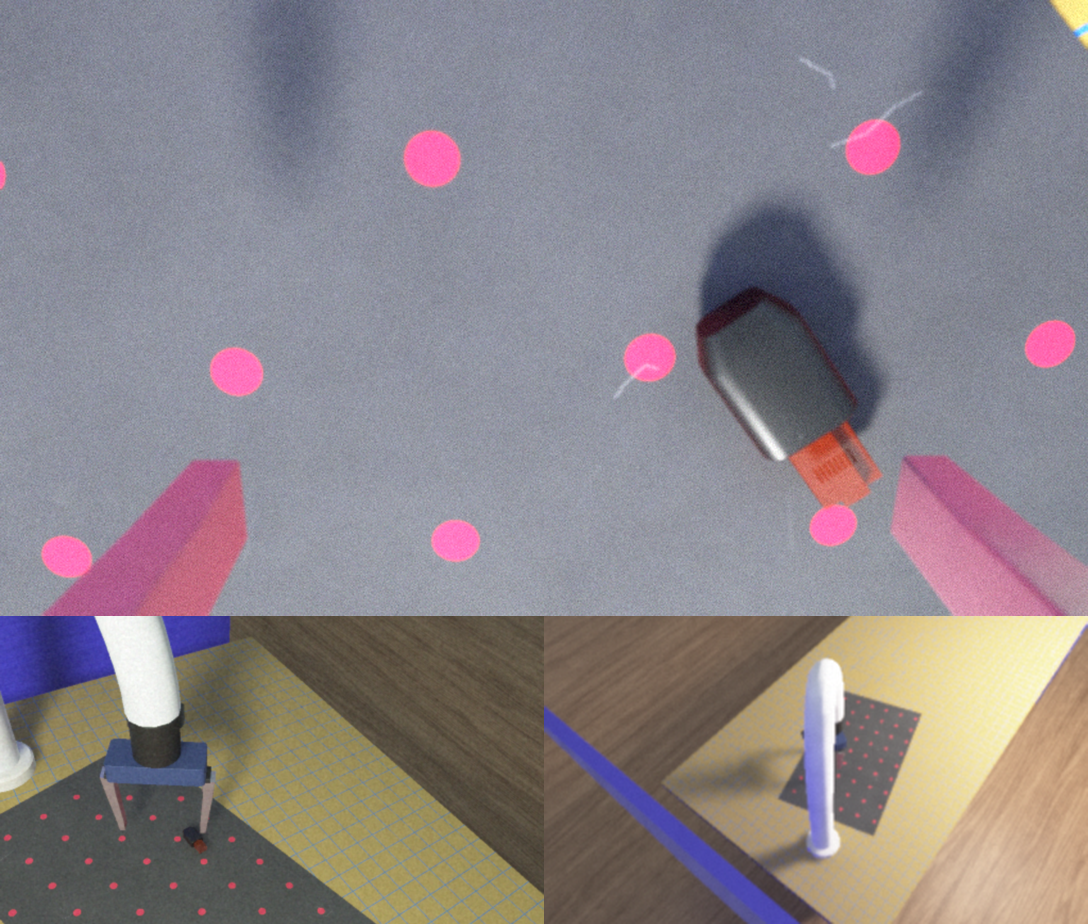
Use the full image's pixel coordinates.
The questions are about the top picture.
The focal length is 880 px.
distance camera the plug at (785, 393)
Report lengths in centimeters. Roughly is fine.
I'd say 14 cm.
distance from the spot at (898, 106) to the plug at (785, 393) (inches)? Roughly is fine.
Close to 2 in.
